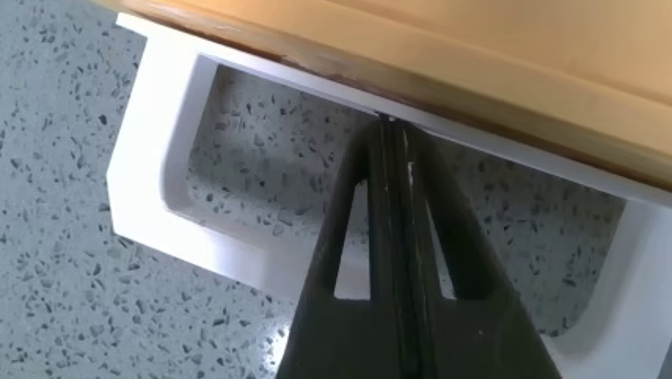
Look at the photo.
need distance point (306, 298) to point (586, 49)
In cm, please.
6.3 centimetres.
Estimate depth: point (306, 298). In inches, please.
3.2 inches.
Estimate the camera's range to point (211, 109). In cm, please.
17.6 centimetres.
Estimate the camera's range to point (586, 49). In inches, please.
3.4 inches.
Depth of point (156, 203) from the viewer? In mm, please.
136 millimetres.
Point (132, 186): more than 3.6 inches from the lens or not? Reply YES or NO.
YES.
